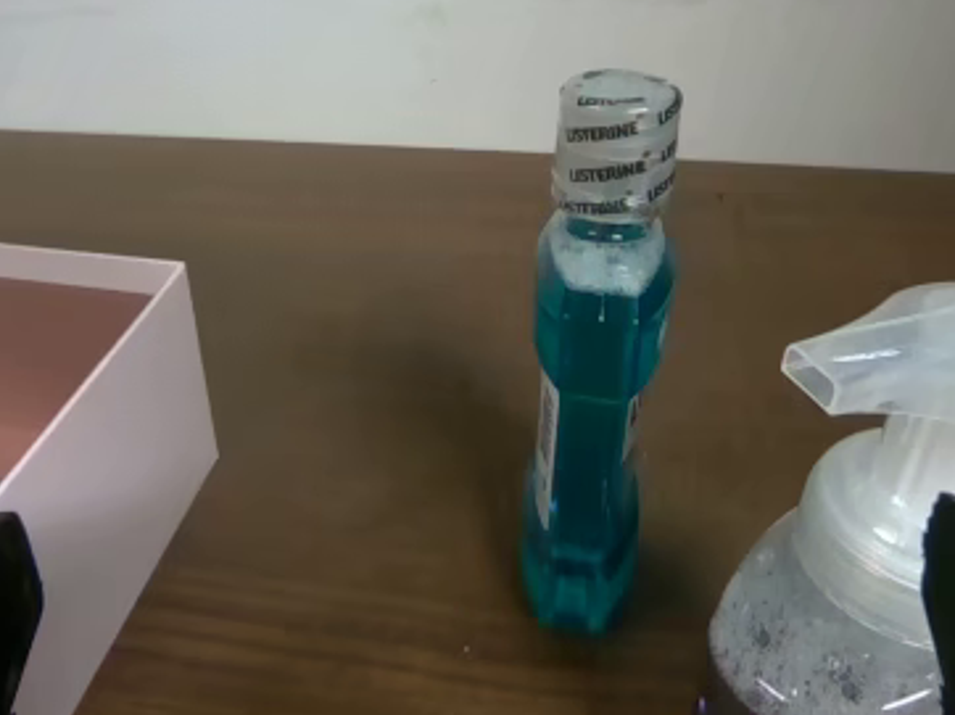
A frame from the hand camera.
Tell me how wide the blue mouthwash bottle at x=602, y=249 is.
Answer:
Approximately 3.2 cm.
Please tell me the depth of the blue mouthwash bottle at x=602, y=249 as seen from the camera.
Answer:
Looks like 21.6 cm.
